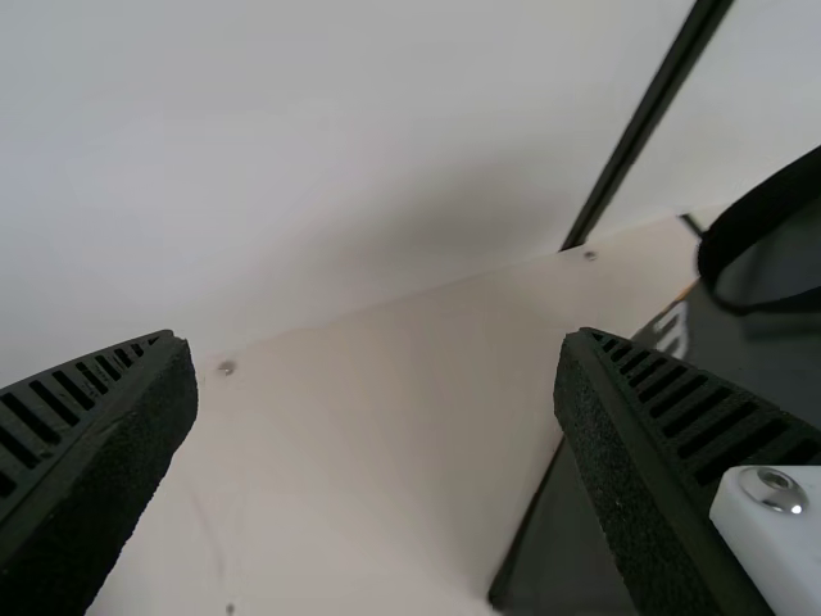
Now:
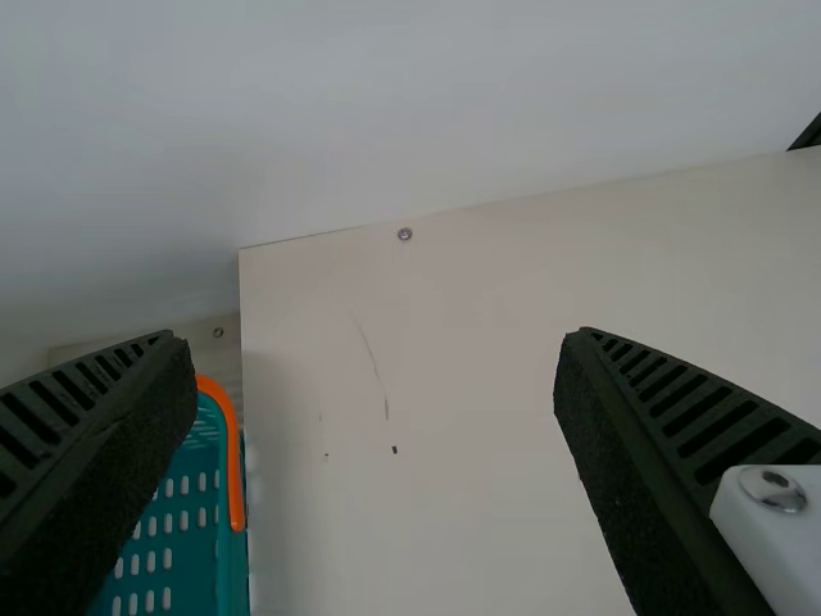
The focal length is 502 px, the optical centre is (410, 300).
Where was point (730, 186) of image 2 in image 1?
[518, 290]
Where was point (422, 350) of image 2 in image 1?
[252, 494]
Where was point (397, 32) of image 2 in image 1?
[178, 208]
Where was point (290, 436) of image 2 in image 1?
out of view
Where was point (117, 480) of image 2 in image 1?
on the gripper
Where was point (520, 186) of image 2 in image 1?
[335, 311]
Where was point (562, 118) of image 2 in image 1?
[360, 255]
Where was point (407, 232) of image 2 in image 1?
[230, 366]
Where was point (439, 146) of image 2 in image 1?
[245, 292]
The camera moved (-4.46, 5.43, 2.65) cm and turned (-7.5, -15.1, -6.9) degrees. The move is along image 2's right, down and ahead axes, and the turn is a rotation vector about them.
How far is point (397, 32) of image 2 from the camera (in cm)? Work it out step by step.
Match in image 1: (178, 208)
Lens distortion: small
Corrected for the turn = (178, 208) rotated by (7.5, 15.1, 6.9) degrees = (335, 129)
Disparity in y = 129 - 32 = 97 px
Pixels from centre = 129 - 300 = -171 px
Depth = (focal length * move down - pixels from centre * move ahead) / disparity = (502 * 5.43 - (-171) * 2.65) / 97 = (2725.86 - (-453.15)) / 97 = 3179.01 / 97 = 32.8 cm
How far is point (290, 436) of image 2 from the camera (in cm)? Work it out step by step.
Match in image 1: out of view, so can't triangulate
Depth by eye ≈ 42.7 cm
